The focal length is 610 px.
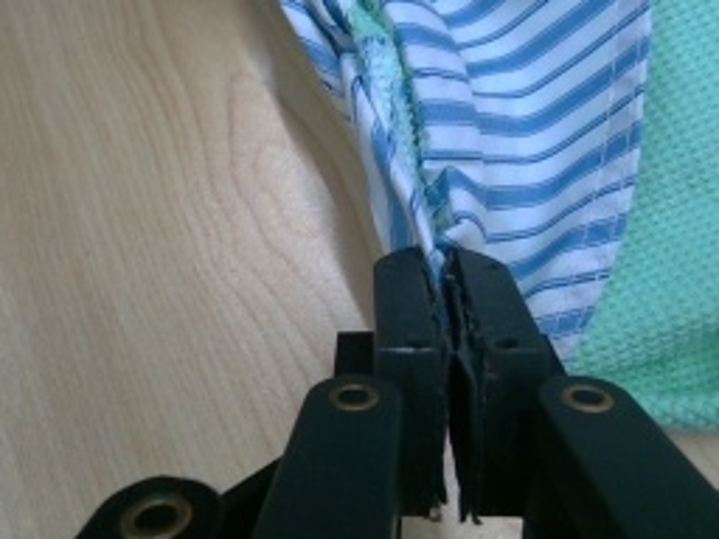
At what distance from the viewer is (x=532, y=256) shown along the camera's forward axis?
0.12 meters

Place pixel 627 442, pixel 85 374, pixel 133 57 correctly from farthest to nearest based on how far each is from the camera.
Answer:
pixel 133 57, pixel 85 374, pixel 627 442

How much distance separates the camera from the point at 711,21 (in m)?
0.14

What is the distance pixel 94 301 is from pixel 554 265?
9.1 centimetres

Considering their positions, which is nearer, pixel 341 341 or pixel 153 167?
pixel 341 341

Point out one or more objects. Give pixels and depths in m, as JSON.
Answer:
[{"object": "striped cloth", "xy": [506, 77], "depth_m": 0.134}]

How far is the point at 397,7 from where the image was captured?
127mm

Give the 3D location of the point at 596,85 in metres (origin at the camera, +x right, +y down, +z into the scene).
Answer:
(0.051, -0.040, 0.129)

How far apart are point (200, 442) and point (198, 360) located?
0.052 ft

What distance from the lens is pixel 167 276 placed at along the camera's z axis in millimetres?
128

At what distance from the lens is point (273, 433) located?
0.12 metres

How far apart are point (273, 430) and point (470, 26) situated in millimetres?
101

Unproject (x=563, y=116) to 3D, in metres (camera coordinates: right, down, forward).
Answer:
(0.042, -0.032, 0.125)

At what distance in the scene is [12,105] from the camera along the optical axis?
0.452ft

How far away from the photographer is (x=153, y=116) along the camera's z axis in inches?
5.48

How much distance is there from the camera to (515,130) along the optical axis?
0.419 ft

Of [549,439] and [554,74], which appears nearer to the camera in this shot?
[549,439]

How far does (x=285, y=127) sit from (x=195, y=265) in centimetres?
3.8
